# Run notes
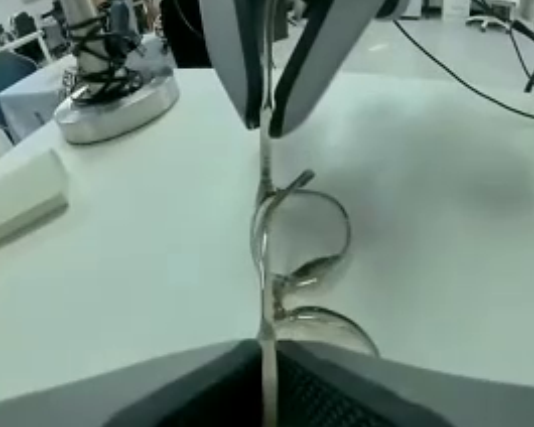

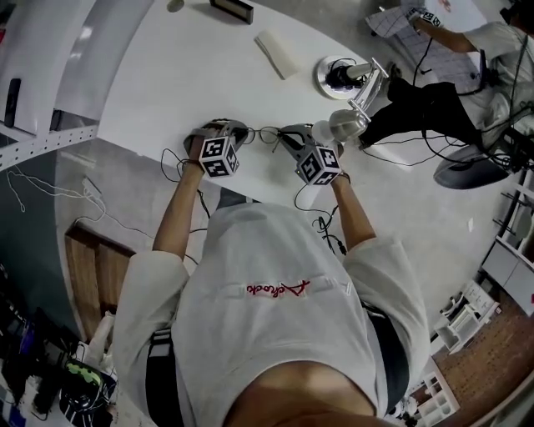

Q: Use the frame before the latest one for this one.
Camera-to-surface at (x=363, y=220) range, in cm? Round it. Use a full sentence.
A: Measured from the camera, the surface at (x=363, y=220) is 17 cm away.
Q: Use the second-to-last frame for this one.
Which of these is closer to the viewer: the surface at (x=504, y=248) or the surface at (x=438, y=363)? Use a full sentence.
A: Of the surface at (x=438, y=363) and the surface at (x=504, y=248), the one nearer the lens is the surface at (x=438, y=363).
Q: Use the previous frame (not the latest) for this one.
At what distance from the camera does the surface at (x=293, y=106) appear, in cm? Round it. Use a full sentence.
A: The surface at (x=293, y=106) appears at a camera distance of 13 cm.
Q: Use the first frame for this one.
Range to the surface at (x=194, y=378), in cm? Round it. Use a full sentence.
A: The distance between the lens and the surface at (x=194, y=378) is 8 cm.
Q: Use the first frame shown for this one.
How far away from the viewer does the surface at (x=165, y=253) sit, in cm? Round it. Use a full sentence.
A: From the lens, the surface at (x=165, y=253) is about 17 cm away.
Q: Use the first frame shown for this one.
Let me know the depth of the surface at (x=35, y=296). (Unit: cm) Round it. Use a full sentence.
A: The photo places the surface at (x=35, y=296) at a depth of 16 cm.
